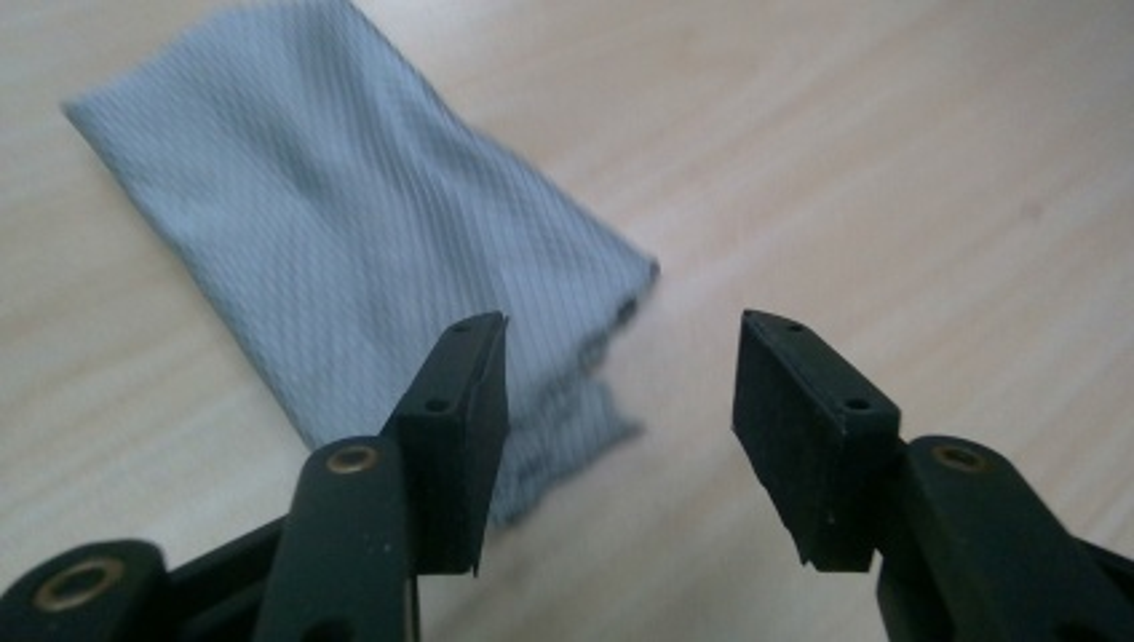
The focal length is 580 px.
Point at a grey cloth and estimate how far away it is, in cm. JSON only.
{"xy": [357, 220], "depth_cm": 14.8}
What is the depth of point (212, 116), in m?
0.155
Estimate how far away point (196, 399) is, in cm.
12.8
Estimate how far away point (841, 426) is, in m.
0.068
